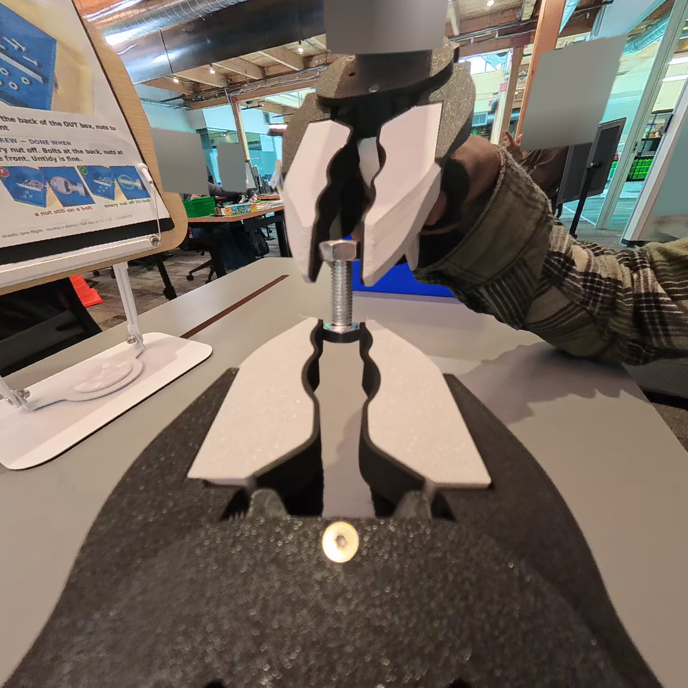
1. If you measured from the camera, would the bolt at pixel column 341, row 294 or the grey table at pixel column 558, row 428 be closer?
the bolt
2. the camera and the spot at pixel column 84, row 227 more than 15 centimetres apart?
yep
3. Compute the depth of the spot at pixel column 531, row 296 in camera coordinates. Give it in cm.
27.1 centimetres
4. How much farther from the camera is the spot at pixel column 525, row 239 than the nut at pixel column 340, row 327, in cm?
10.4 centimetres
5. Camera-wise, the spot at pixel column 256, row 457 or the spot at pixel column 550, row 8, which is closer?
the spot at pixel column 256, row 457
